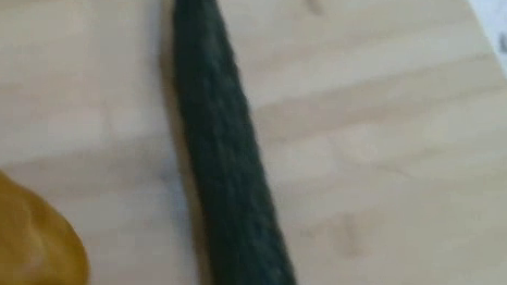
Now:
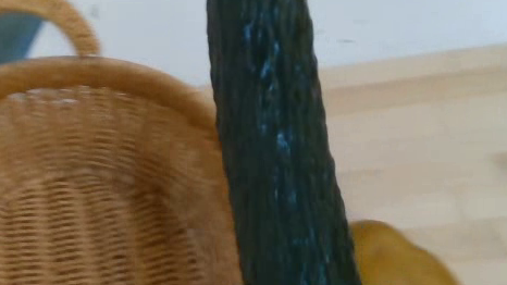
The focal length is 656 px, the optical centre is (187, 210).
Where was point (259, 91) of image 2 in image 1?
moved
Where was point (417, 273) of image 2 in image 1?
[4, 221]
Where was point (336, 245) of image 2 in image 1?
moved
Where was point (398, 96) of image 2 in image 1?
out of view
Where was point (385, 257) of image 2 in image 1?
out of view
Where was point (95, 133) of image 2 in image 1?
out of view
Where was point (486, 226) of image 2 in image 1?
[132, 145]
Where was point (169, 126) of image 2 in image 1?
out of view
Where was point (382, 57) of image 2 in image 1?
out of view
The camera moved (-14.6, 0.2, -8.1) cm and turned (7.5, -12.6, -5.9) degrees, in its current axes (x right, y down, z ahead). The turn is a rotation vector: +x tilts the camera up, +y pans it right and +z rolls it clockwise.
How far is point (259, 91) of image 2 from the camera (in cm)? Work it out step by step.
Match in image 1: it moved, so can't triangulate
Estimated depth ~ 16.6 cm
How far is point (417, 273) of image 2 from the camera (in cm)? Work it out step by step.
Match in image 1: (4, 221)
Lens distortion: small
Without the rotation = (4, 221) rotated by (-7.5, 12.6, 5.9) degrees = (147, 295)
Parallax in x = 147 - 417 = -270 px
Pixels from centre = 147 - 187 = -40 px
Depth = (focal length * move right - pixels from centre * move ahead) / parallax = (656 * (-14.6) - (-40) * (-8.1)) / (-270) = (-9577.6 - 324) / (-270) = -9901.6 / (-270) = 36.7 cm
